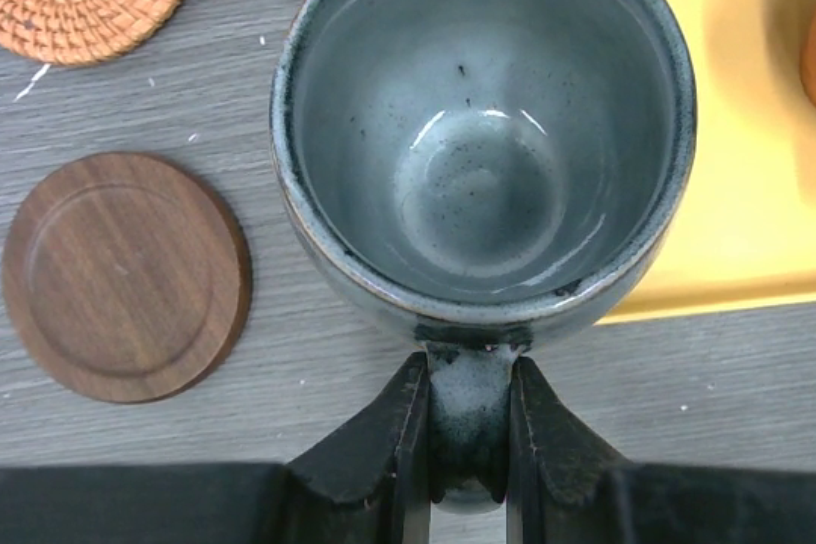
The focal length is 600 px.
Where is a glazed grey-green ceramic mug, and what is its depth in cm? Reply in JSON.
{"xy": [481, 132], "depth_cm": 14.8}
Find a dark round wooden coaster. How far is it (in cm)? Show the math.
Position in the image: (126, 275)
Opposite edges: (126, 153), (126, 402)
Apparent size = 402 - 153 = 249 px
Real size ≈ 8.8 cm
Distance = focal length * real size / apparent size = 600 * 8.8 / 249 = 21.2 cm
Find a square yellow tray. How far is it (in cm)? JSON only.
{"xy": [745, 238], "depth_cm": 20.4}
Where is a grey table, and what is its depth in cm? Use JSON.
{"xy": [745, 374], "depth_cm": 20.9}
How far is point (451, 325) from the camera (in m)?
0.112
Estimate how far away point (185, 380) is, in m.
0.210
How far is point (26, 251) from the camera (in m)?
0.210
